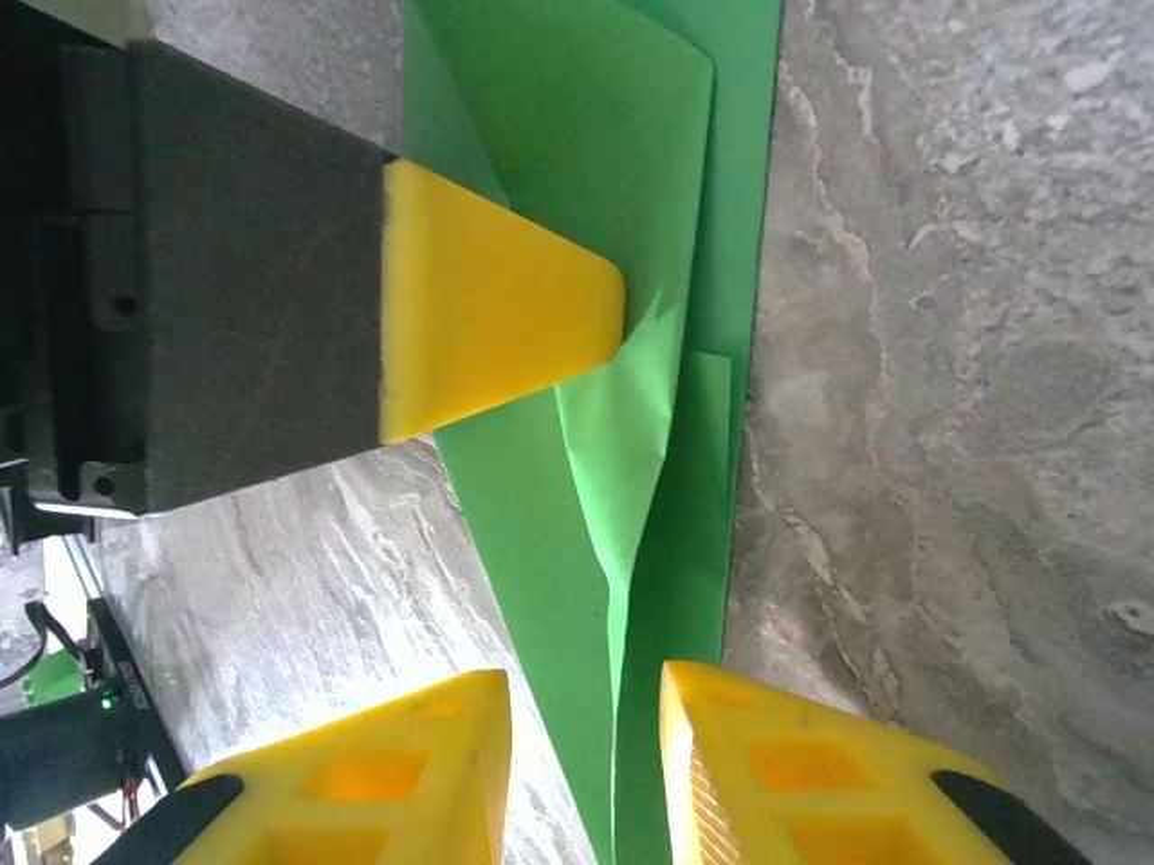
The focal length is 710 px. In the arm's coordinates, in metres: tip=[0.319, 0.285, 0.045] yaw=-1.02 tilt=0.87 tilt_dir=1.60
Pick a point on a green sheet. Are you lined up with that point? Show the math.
Green sheet: pixel (567, 109)
Going straight down, the gripper lands at: (708, 646)
Gap right in the image ≈ -0.025 m
Gap up in the image ≈ 0.091 m
Image right, in the arm's axes = (cos(yaw), sin(yaw)) = (cos(-1.02), sin(-1.02)) = (0.523, -0.852)
Image up, in the arm's axes = (-sin(yaw), cos(yaw)) = (0.852, 0.523)
Move = gap right × image right + gap up × image up = -0.025 × (0.523, -0.852) + 0.091 × (0.852, 0.523) = (0.064, 0.069) m
New position = tip + move = (0.319, 0.285) + (0.064, 0.069) = (0.383, 0.354) m
Distance to move = √(0.064² + 0.069²) = 0.094 m
Lined up (within 0.02 m)? 0.094 ≥ 0.02, so no
